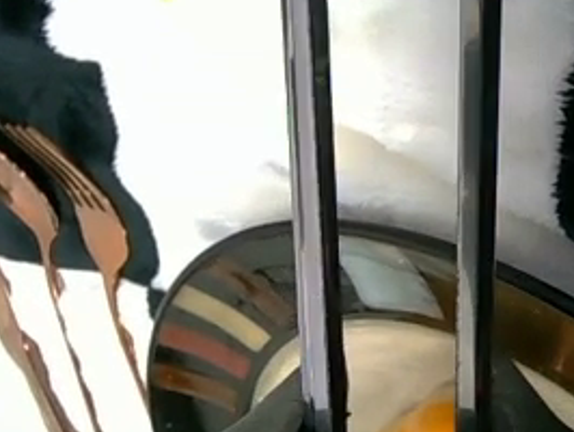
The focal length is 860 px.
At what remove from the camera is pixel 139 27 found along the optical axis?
0.219 metres

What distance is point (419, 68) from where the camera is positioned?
6.31 inches

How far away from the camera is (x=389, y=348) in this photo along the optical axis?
209mm

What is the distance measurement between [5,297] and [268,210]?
166mm

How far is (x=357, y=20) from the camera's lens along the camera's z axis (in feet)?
0.545

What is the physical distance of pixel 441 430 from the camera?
19.7 centimetres

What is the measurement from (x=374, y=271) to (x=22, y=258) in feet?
0.604

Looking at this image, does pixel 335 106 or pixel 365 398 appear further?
pixel 365 398

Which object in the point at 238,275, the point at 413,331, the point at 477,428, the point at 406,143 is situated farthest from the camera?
the point at 238,275

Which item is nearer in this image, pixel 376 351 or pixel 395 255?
pixel 395 255

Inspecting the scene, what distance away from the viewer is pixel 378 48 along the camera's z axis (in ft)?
0.541

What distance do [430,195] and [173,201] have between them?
0.103 m

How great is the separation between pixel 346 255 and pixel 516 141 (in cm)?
5.4

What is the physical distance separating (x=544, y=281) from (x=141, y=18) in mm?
117

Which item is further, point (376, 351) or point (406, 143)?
point (376, 351)

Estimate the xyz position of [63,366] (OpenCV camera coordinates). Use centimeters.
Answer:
(-8.6, 6.0, 35.4)

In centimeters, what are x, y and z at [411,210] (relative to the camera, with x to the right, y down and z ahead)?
(2.6, -0.1, 17.6)

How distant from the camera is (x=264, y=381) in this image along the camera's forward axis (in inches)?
9.97

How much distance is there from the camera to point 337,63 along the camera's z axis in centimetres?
17.3

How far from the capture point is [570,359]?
0.166 m

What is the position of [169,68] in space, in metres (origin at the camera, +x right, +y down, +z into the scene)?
(-0.028, -0.037, 0.224)

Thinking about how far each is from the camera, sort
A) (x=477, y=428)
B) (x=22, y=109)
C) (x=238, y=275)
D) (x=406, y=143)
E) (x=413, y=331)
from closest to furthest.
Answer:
(x=477, y=428) → (x=406, y=143) → (x=413, y=331) → (x=238, y=275) → (x=22, y=109)

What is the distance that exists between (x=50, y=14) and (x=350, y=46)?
4.28 inches
